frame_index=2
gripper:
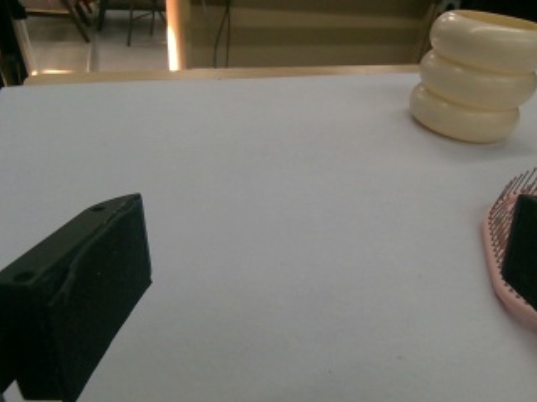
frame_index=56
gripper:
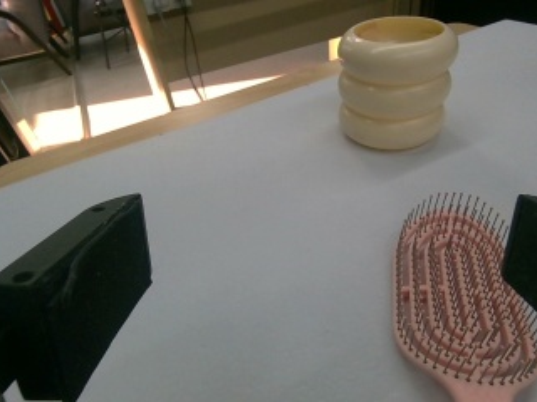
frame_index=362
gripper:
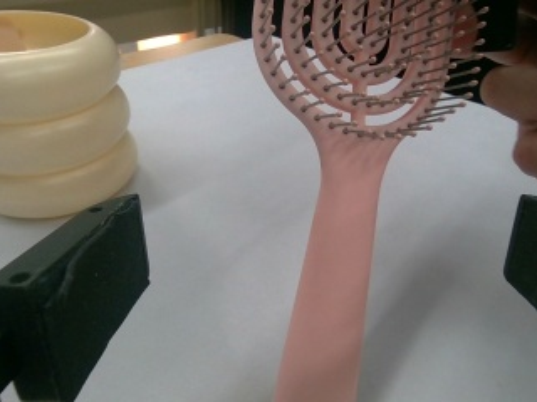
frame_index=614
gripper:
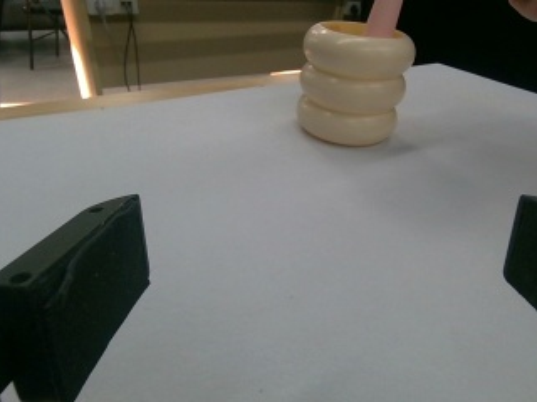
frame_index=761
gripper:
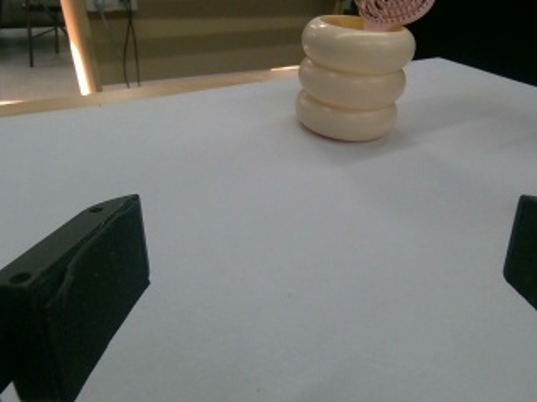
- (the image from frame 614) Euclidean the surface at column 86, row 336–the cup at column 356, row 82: 301 millimeters.
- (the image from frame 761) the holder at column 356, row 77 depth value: 313 millimeters.
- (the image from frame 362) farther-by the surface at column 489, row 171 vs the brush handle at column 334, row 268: 185 millimeters.
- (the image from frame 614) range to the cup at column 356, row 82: 316 millimeters.
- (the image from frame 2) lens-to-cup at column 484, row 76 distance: 297 millimeters.
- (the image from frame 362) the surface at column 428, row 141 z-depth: 342 millimeters.
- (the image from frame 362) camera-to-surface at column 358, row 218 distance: 121 millimeters.
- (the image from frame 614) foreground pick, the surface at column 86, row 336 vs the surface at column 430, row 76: The surface at column 86, row 336.
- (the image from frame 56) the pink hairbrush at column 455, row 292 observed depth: 212 millimeters.
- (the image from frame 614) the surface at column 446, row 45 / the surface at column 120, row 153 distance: 819 millimeters.
